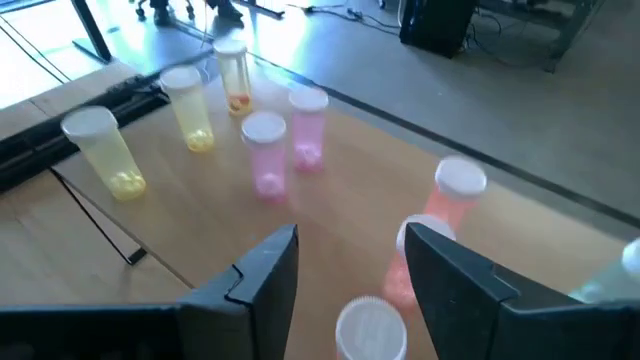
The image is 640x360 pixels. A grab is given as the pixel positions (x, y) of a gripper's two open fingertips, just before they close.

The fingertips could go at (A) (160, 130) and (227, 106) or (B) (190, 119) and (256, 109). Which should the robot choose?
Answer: A

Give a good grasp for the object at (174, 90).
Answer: [[155, 118], [223, 104]]

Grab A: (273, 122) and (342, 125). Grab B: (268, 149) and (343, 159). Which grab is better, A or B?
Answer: A

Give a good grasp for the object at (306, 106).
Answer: [[287, 113], [331, 154]]

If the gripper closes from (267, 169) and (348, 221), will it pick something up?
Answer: No

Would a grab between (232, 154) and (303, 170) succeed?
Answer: Yes

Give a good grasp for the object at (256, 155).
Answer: [[230, 165], [303, 158]]

